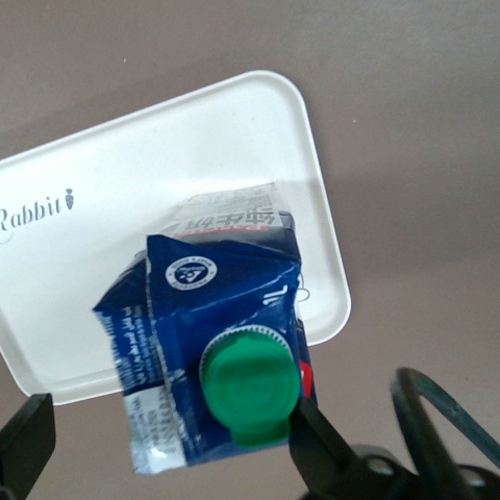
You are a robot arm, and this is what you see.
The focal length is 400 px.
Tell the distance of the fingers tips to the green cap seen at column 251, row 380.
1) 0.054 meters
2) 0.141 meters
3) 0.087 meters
1)
